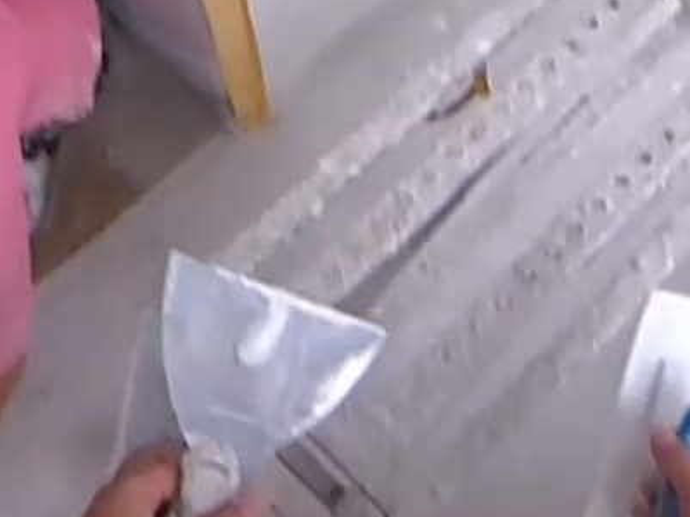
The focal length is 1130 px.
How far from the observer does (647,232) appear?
1005mm

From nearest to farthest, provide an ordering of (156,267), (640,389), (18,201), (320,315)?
(320,315) < (640,389) < (18,201) < (156,267)

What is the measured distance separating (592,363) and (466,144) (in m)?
0.227

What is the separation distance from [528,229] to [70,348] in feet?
2.868

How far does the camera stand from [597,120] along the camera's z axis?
1.036m

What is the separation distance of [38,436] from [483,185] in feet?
2.855

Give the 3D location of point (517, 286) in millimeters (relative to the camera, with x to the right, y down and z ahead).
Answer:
(152, 24, 993)

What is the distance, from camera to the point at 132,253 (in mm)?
1710

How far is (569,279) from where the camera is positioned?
99.4 cm

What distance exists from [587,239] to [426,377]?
0.627 ft

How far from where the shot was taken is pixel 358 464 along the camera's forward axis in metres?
0.947

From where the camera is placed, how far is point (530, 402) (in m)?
0.964

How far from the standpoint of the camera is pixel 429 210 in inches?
40.02

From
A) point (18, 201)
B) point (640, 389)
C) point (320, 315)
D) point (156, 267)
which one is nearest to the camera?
point (320, 315)

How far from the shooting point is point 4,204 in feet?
4.314

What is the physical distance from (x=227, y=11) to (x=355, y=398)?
0.657m

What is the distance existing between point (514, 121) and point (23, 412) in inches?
35.33

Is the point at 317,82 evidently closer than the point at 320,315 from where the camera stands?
No

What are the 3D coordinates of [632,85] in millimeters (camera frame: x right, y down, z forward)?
(271, -162, 1045)

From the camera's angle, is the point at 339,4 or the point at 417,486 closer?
the point at 417,486

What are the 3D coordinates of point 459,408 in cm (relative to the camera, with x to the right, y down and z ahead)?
(9.6, 12.5, 96.2)

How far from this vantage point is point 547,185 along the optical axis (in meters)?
1.022

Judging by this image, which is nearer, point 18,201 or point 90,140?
point 18,201
